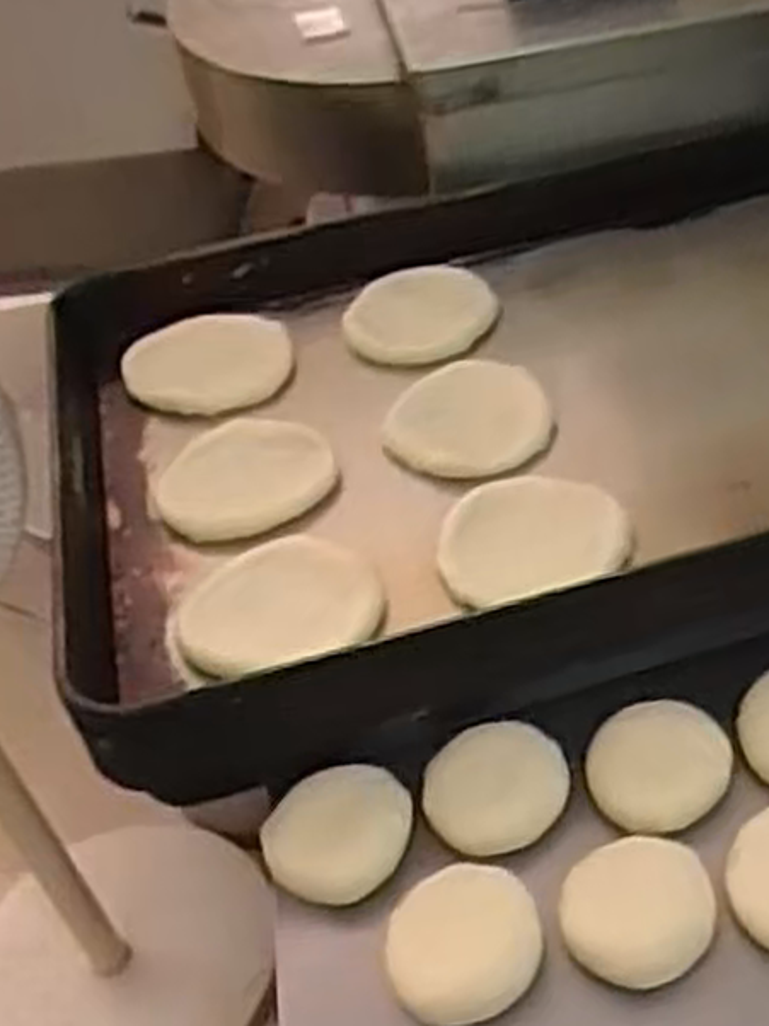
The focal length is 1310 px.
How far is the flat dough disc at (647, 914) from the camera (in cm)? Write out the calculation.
Edge pixels: (557, 914), (717, 914)
Actual span ≈ 7.1 cm
Apparent span = 717 - 557 = 160 px
Depth = focal length × actual span / apparent span = 1310 × 7.1 / 160 = 58.1 cm
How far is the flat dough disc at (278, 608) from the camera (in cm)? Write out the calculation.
Edge pixels: (171, 635), (378, 575)
Actual span ≈ 11.2 cm
Apparent span = √((378 - 171)² + (635 - 575)²) = 216 px
Depth = focal length × actual span / apparent span = 1310 × 11.2 / 216 = 67.9 cm
